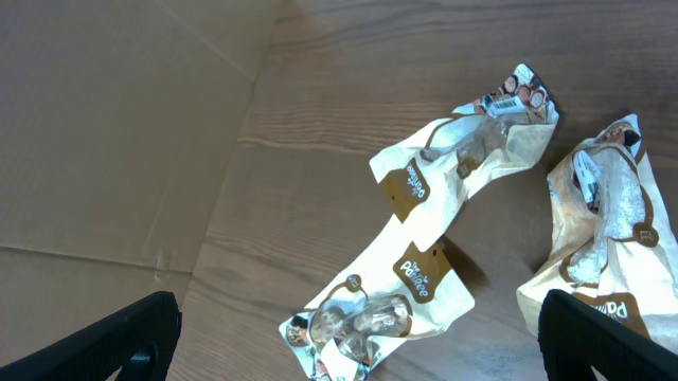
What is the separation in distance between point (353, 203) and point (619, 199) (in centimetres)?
29.5

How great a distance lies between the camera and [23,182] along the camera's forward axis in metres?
0.415

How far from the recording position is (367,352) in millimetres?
381

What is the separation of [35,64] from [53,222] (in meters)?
0.198

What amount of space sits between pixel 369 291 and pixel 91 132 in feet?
1.415

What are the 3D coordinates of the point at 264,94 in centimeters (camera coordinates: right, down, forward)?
(-14.8, -18.5, 65.8)

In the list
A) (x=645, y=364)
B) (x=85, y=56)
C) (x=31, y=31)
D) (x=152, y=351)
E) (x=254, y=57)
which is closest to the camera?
(x=645, y=364)

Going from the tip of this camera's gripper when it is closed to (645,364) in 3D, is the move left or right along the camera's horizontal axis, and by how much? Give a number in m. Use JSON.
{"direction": "right", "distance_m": 0.051}

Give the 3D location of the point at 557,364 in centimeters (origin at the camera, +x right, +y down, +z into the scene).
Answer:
(5.1, 4.1, 8.0)

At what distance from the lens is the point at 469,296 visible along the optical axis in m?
0.335

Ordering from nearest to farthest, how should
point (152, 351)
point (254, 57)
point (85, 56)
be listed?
point (152, 351) < point (85, 56) < point (254, 57)

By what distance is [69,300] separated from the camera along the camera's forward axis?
46.5 cm

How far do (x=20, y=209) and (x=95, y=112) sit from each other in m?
0.150

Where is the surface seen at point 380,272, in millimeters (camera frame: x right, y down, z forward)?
(49, 103, 434)

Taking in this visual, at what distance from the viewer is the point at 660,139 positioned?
1.097 ft

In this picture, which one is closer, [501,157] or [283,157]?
[501,157]

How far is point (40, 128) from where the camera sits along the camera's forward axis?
42.3 centimetres

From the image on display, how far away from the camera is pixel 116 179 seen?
49.6 centimetres

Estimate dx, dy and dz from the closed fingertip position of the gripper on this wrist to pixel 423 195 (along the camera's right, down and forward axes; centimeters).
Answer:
(9.6, -2.9, 30.4)

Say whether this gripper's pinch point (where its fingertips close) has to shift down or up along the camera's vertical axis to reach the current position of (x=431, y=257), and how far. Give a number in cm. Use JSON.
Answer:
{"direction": "down", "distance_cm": 4.2}

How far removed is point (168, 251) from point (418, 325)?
0.427 metres

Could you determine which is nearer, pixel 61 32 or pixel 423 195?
pixel 423 195

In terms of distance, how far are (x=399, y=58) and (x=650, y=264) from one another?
0.394 m

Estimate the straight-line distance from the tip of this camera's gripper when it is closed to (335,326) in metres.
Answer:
0.350

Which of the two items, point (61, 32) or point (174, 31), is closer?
point (61, 32)

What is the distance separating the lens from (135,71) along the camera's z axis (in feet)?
1.654

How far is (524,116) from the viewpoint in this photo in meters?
0.364
